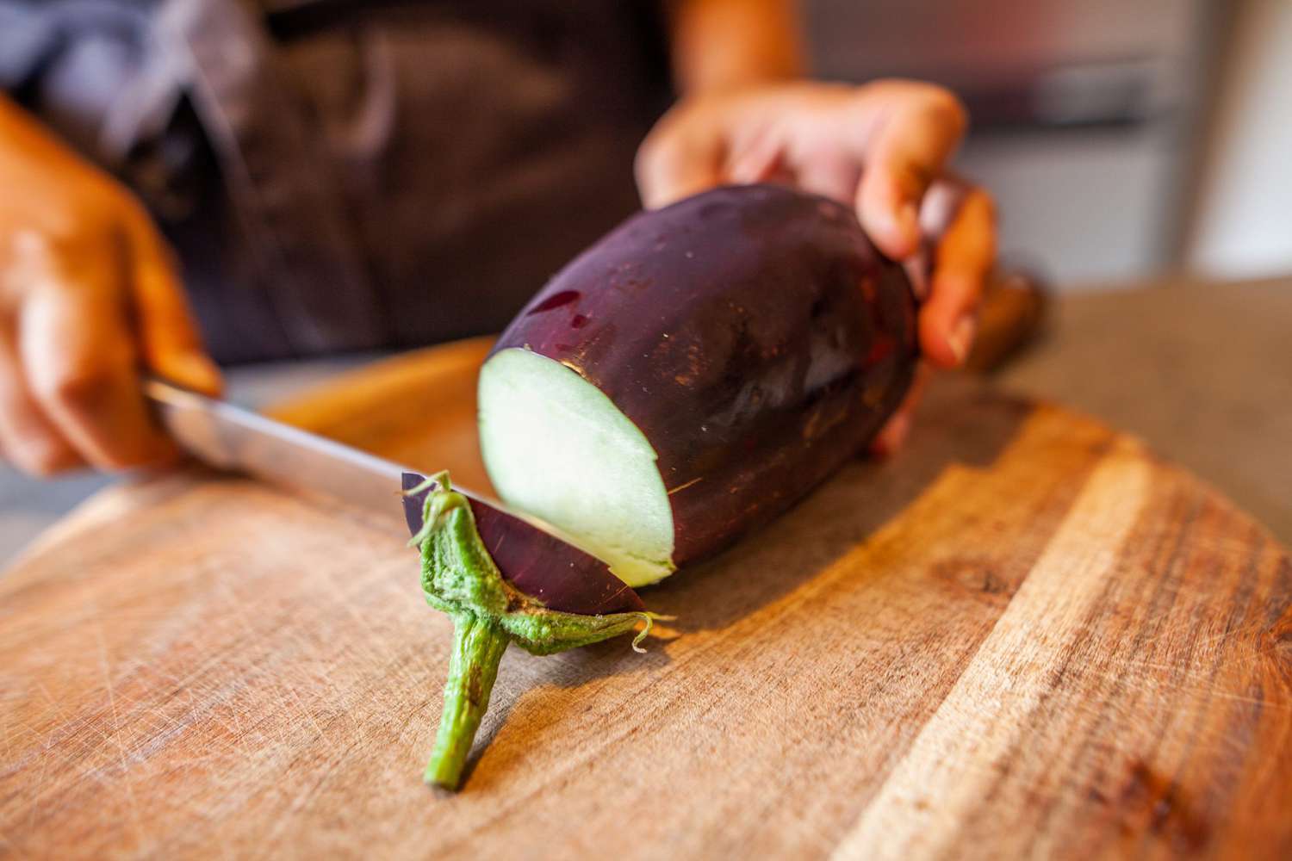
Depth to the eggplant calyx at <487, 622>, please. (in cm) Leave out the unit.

27.4

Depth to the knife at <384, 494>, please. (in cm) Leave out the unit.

33.0

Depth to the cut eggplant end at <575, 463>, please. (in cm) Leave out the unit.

29.1

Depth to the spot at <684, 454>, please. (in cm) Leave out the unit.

28.1

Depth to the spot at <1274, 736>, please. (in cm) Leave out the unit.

25.0

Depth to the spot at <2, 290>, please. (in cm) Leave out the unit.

38.9

